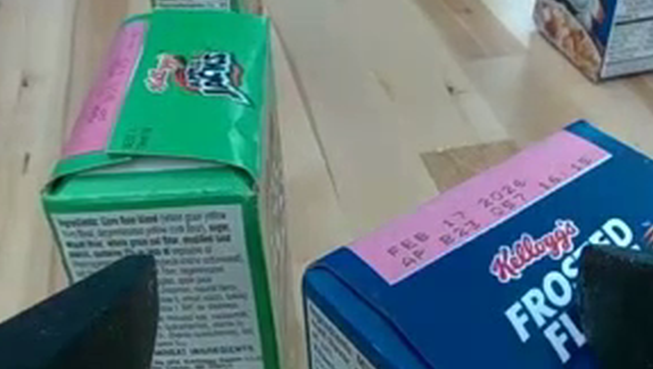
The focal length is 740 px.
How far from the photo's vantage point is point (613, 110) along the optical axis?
0.376 meters

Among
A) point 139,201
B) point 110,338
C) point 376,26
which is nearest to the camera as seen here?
point 110,338

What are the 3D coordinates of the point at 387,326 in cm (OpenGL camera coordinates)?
(0.9, -2.1, -11.3)

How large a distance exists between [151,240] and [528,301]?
0.075 metres

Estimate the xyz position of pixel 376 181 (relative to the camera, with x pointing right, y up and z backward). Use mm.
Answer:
(22, 2, -336)

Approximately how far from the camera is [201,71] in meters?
0.165

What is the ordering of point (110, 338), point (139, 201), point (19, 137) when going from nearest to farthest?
point (110, 338), point (139, 201), point (19, 137)

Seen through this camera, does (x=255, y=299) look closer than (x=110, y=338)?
No

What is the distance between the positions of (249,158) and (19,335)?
0.250ft

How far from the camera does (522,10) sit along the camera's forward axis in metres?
0.469

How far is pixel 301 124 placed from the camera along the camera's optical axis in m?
0.372

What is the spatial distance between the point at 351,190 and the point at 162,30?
0.546 ft

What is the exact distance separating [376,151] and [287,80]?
0.082 metres

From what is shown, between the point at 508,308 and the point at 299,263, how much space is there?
18.6 cm

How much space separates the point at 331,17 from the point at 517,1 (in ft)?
0.400

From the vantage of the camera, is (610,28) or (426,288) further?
(610,28)

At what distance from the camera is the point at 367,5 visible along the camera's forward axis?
478 mm

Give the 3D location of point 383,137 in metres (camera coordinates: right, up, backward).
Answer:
(0.027, 0.023, -0.362)

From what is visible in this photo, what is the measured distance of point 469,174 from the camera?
34.0 cm

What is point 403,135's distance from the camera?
14.29 inches

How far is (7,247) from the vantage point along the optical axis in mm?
307

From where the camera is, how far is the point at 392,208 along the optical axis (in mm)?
321
